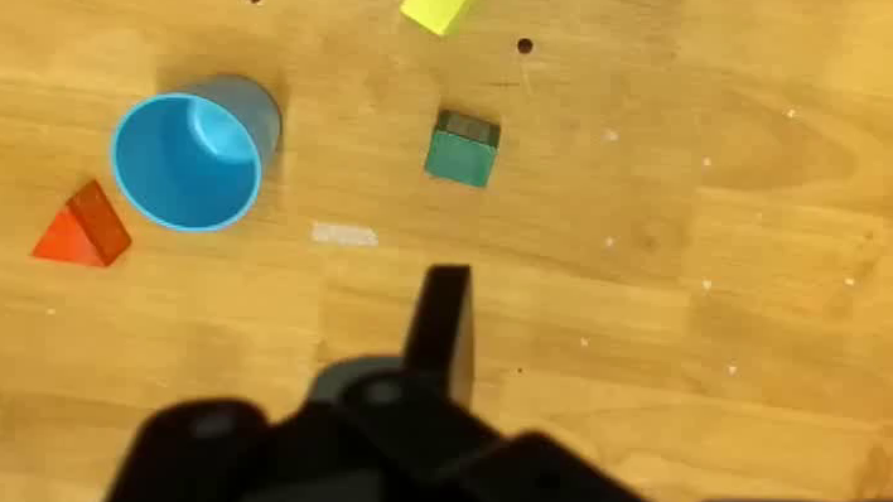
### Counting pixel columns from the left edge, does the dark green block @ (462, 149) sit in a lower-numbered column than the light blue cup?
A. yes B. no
B

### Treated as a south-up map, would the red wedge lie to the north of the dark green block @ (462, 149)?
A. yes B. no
A

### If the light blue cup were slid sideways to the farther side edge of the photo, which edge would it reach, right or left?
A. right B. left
A

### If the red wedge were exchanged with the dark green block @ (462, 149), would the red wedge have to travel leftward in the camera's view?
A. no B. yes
A

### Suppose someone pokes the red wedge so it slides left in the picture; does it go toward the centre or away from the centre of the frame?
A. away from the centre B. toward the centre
A

